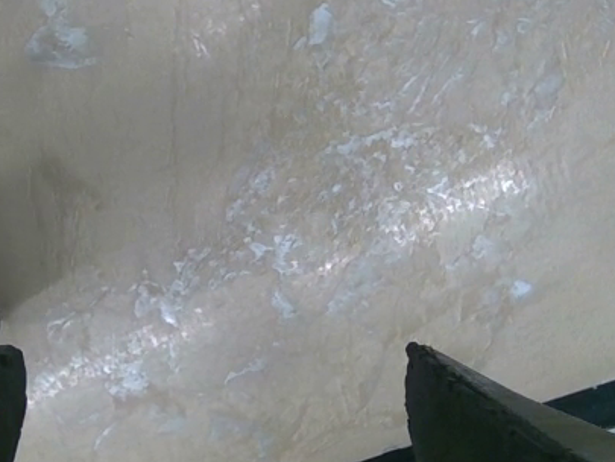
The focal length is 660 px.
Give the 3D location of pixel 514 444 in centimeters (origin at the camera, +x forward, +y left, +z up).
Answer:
(9.6, -2.9, -3.0)

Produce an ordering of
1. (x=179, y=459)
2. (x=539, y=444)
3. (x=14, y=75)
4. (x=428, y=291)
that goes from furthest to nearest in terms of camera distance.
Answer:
(x=179, y=459), (x=428, y=291), (x=14, y=75), (x=539, y=444)

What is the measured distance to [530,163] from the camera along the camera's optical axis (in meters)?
0.298

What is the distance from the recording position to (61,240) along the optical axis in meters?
0.304

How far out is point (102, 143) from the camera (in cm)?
29.0

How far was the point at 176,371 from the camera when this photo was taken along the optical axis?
325 mm

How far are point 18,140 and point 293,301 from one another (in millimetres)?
148

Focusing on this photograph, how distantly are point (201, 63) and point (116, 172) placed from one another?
0.206 feet

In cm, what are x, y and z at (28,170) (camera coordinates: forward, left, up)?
(29.3, 13.0, 2.8)

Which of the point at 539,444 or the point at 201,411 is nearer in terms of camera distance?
the point at 539,444

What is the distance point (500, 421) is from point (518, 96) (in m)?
0.214

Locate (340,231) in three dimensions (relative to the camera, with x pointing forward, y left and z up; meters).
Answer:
(0.306, -0.014, 0.000)

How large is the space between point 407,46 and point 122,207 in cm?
14.4

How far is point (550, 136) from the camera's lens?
295 millimetres

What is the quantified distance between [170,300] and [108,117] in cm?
9.1

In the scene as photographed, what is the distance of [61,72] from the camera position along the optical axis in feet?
0.921

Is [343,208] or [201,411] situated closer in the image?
[343,208]

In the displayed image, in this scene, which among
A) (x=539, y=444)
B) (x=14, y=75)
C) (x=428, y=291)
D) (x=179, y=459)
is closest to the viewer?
(x=539, y=444)

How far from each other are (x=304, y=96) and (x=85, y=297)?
142 millimetres

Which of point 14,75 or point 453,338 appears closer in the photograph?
point 14,75

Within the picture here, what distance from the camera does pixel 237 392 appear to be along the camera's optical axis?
330mm

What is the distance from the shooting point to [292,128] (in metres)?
0.291

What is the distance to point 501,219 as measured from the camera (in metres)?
0.305
